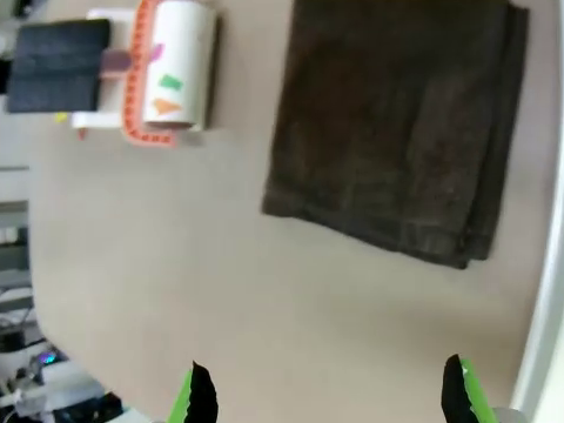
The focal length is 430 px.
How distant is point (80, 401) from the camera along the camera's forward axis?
192.8 centimetres

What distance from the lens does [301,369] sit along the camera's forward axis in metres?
0.314

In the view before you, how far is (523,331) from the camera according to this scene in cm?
21.4

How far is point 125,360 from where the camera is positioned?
0.480 meters

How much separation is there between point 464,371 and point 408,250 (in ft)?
0.472

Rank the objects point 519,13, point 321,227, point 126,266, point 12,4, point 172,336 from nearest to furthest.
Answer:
point 519,13 → point 321,227 → point 172,336 → point 126,266 → point 12,4

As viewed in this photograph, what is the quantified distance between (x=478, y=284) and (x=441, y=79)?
12.2cm

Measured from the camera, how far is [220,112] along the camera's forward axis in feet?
1.178

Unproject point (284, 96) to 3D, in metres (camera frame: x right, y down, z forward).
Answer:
(0.001, -0.083, 0.306)

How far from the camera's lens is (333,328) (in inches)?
11.65

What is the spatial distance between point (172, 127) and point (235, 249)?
11.3cm

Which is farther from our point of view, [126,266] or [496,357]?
[126,266]

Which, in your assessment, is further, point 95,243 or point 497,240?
point 95,243

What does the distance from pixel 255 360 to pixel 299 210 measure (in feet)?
0.451

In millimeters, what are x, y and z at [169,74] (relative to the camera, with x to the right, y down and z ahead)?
(-90, -109, 323)

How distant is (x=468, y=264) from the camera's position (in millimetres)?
235

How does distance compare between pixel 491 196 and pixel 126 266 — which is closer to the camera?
pixel 491 196

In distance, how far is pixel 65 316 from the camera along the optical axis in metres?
0.591

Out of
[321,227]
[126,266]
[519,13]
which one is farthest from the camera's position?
[126,266]

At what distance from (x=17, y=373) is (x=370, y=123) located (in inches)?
89.80

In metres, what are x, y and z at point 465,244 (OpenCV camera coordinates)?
(0.103, 0.018, 0.226)

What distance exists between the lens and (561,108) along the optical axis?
0.198 meters

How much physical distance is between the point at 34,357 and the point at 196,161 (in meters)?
2.074
